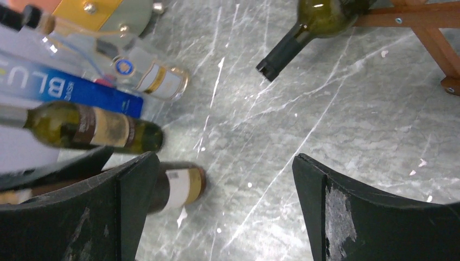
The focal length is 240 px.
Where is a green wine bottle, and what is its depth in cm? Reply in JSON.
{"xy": [69, 125], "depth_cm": 33.6}
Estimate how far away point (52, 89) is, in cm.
38.3
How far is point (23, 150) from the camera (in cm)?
63.5
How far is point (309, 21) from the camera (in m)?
0.274
